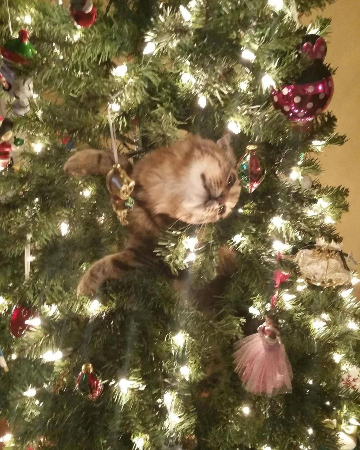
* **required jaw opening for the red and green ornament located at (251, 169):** 3.6 cm
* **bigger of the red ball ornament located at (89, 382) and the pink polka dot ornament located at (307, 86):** the pink polka dot ornament
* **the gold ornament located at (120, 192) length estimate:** 7.4 cm
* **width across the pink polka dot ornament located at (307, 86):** 7.3 cm
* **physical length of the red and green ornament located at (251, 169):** 6.3 cm
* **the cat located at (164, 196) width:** 15.0 cm
